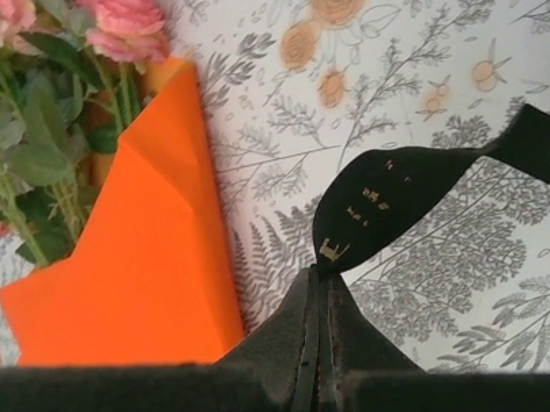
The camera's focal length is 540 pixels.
What is the depth value of the spot at x=326, y=15? [centimetres] Use a full sentence.
The spot at x=326, y=15 has a depth from the camera of 31.9cm.
The spot at x=95, y=10 closer than 60cm to the lens?
Yes
depth check: the spot at x=270, y=302 vs the spot at x=459, y=287, which is farther
Use a full sentence.
Depth comparison of the spot at x=270, y=302 and the spot at x=459, y=287: the farther is the spot at x=270, y=302.
what depth is the spot at x=181, y=55 at
[centimetres] Use a full sentence.
Relative to the camera, the spot at x=181, y=55 sits at a depth of 40.9cm.
Please tell me the depth of the spot at x=75, y=59 as seen from the camera. [centimetres] Use a full sentence.
Looking through the camera, the spot at x=75, y=59 is about 40.7cm away.
does the spot at x=11, y=165 exceed 100cm in distance from the camera
No
If you measured straight from the spot at x=75, y=59 to the spot at x=270, y=302 with a ruler, what would you get? [centimetres] Tell me briefly.
Straight-line distance, the spot at x=75, y=59 to the spot at x=270, y=302: 22.8cm.
So how far is the spot at x=95, y=10 from the spot at x=11, y=165? [centimetres] Use a full sentence.
Taking depth into account, the spot at x=95, y=10 and the spot at x=11, y=165 are 16.2cm apart.
